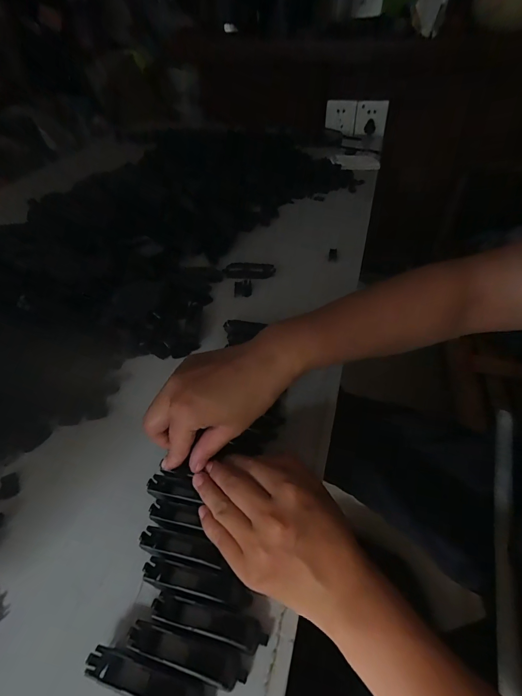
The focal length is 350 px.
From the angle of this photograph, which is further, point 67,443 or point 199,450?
point 67,443

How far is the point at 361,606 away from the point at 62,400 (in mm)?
318

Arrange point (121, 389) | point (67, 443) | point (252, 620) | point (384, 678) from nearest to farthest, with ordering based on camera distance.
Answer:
point (384, 678), point (252, 620), point (67, 443), point (121, 389)

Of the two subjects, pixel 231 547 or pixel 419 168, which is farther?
pixel 419 168

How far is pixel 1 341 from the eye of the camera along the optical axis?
368 millimetres

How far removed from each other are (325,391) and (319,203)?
19.28 inches

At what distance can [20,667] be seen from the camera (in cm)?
22.1

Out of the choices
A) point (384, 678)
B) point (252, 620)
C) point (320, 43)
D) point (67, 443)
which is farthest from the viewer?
point (320, 43)

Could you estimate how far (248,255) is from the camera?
1.731 ft

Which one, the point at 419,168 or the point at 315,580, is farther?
the point at 419,168

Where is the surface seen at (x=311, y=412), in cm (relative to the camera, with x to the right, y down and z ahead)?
(5.0, 6.4, 34.9)

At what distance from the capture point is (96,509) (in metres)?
0.288

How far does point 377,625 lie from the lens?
219 millimetres

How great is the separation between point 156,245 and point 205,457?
33.4cm

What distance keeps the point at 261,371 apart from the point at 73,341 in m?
0.251

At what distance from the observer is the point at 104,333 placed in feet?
1.339

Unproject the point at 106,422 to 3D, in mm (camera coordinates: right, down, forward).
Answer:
(-152, 74, 351)

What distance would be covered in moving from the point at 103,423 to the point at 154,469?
0.281ft

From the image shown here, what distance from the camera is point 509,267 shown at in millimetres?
265

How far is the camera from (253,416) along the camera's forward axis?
0.259 m

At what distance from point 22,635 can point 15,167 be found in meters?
2.467

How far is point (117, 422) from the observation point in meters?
0.350

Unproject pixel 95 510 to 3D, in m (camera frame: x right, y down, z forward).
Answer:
(-0.134, 0.132, 0.288)
